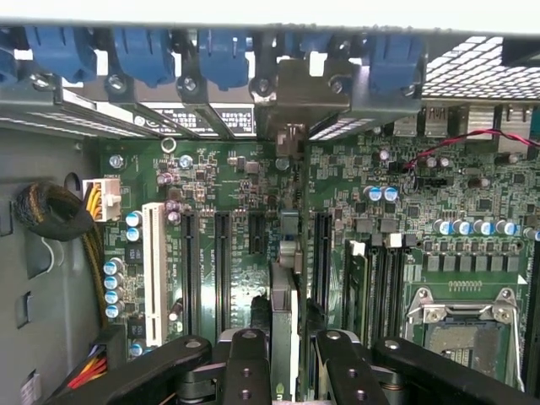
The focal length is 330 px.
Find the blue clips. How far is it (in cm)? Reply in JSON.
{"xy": [224, 50], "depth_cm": 7.9}
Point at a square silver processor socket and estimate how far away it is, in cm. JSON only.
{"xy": [460, 325], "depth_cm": 21.6}
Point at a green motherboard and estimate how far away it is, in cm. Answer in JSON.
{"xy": [236, 181], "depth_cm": 20.4}
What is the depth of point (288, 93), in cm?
9.4
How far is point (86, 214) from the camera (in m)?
0.167
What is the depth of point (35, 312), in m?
0.156
